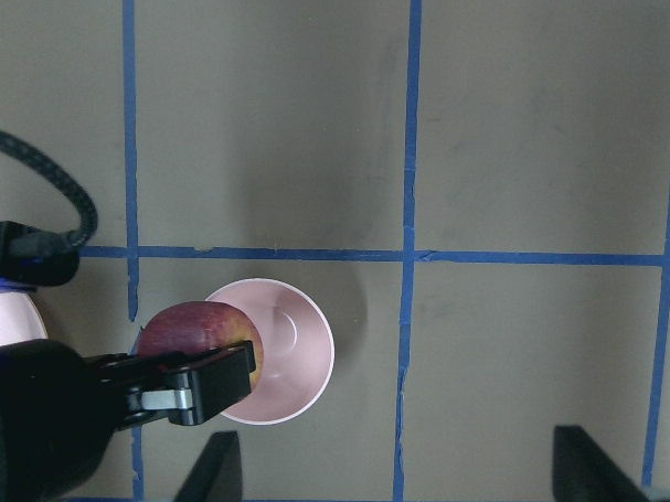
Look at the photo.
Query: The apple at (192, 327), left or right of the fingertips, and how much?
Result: Looks like 117 millimetres to the left.
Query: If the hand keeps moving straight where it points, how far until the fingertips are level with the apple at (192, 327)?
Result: The apple at (192, 327): 165 millimetres.
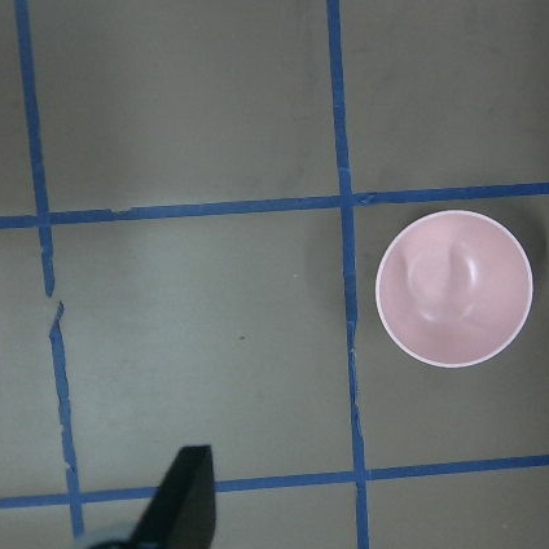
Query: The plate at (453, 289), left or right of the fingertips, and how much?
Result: Looks like 74 millimetres to the right.
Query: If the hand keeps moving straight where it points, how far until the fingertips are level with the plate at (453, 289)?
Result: The plate at (453, 289): 347 millimetres.
